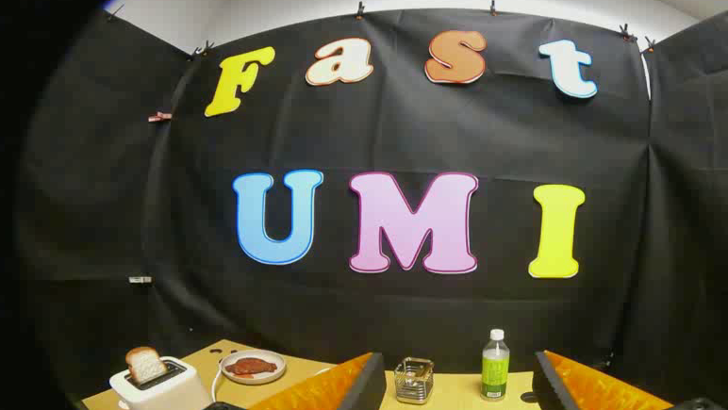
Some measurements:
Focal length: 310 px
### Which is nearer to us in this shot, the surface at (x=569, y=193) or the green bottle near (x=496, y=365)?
The green bottle near (x=496, y=365) sits closer.

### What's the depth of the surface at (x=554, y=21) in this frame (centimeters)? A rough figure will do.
Somewhere near 78 cm.

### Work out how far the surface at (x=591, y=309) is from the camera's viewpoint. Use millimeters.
Looks like 685 mm.

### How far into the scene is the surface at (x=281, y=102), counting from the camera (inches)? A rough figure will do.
Roughly 39 in.

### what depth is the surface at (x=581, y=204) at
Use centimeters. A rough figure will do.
That's 72 cm.

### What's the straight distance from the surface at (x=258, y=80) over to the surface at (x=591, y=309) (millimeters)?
That's roughly 1449 mm.

